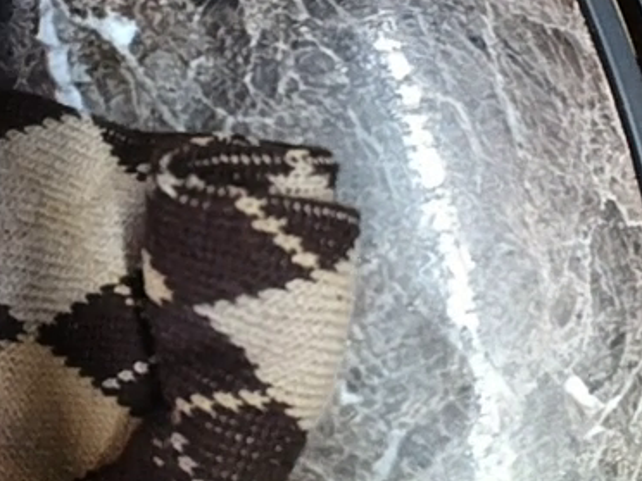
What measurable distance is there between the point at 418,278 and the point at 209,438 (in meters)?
0.05

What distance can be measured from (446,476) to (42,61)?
118 millimetres

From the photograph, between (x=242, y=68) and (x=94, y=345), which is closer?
(x=94, y=345)

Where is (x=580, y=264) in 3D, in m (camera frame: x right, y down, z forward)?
(0.055, 0.006, 0.118)

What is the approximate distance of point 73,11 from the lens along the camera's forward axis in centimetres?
10.9

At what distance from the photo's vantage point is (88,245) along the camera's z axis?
0.09 metres

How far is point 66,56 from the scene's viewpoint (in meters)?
0.11

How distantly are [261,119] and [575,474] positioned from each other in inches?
3.95

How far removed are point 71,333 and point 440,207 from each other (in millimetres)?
72

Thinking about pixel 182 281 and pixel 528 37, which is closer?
pixel 182 281

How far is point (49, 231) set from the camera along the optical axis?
87mm

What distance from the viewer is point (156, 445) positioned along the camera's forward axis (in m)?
0.09

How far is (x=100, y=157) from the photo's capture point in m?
0.09

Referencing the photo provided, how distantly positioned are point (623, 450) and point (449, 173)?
0.243 ft

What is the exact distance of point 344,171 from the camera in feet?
0.37

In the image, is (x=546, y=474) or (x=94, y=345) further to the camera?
(x=546, y=474)

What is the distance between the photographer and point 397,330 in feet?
0.37

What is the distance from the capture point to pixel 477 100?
117mm

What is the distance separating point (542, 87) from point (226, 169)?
0.08 meters

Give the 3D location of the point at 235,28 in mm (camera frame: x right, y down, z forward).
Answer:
(-16, -43, 113)

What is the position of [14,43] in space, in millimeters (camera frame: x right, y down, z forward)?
(-64, -41, 108)
